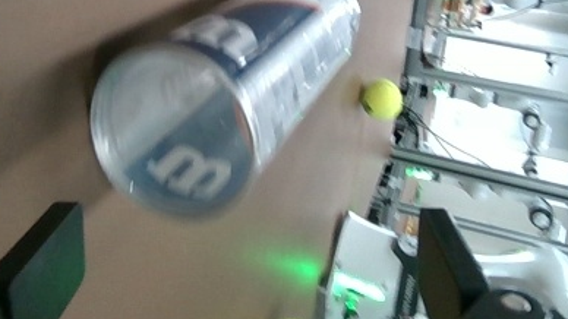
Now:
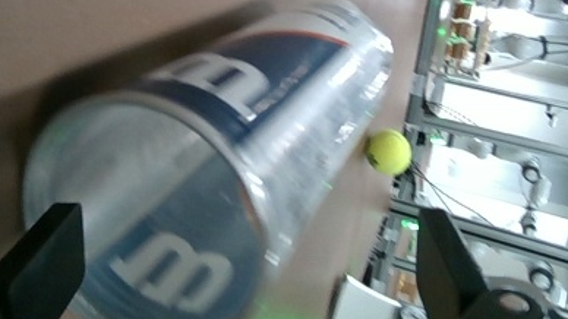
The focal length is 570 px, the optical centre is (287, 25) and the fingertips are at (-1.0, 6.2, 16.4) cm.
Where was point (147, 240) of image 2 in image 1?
[171, 150]
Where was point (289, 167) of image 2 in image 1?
[271, 99]
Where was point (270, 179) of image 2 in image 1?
[257, 105]
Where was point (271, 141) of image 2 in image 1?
[259, 79]
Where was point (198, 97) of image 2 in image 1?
[208, 48]
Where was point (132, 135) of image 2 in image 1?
[163, 75]
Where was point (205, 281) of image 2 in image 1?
[211, 179]
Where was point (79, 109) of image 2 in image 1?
[124, 58]
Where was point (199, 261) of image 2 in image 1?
[207, 165]
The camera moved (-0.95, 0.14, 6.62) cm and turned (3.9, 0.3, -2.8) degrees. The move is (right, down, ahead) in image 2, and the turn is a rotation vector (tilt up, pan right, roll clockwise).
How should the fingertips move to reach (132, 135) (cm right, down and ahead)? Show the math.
Match in image 1: (163, 75)
Lens distortion: small
With the camera's turn undone = (163, 75) rotated by (-3.9, -0.3, 2.8) degrees = (156, 108)
Parallax in y = 108 - 135 = -27 px
Pixels from centre = 108 - 25 = 83 px
Depth = (focal length * move down - pixels from centre * move ahead) / parallax = (570 * 0.14 - 83 * 6.62) / (-27) = (79.8 - 549.46) / (-27) = -469.66 / (-27) = 17.4 cm
Right of the camera = (x - centre x) * depth / focal length = (132 - 287) * 17.4 / 570 = -4.7 cm
Down from the camera = (y - centre y) * depth / focal length = (135 - 25) * 17.4 / 570 = 3.4 cm
From the fingertips = (right, down, depth) - fingertips = (-4.7, 3.4, 17.4) - (-1.0, 6.2, 16.4) = (-3.7, -2.8, 1.0) cm
Between the fingers? no
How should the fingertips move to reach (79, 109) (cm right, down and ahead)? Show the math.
Match in image 1: (124, 58)
Lens distortion: small
With the camera's turn undone = (124, 58) rotated by (-3.9, -0.3, 2.8) degrees = (117, 89)
Parallax in x = 117 - 79 = 38 px
Pixels from centre = 117 - 287 = -170 px
Depth = (focal length * move right - pixels from centre * move ahead) / parallax = (570 * (-0.95) - (-170) * 6.62) / 38 = (-541.5 - (-1125.4)) / 38 = 583.9 / 38 = 15.4 cm
Right of the camera = (x - centre x) * depth / focal length = (79 - 287) * 15.4 / 570 = -5.6 cm
Down from the camera = (y - centre y) * depth / focal length = (109 - 25) * 15.4 / 570 = 2.3 cm
From the fingertips = (right, down, depth) - fingertips = (-5.6, 2.3, 15.4) - (-1.0, 6.2, 16.4) = (-4.6, -3.9, -1.0) cm
Between the fingers? no
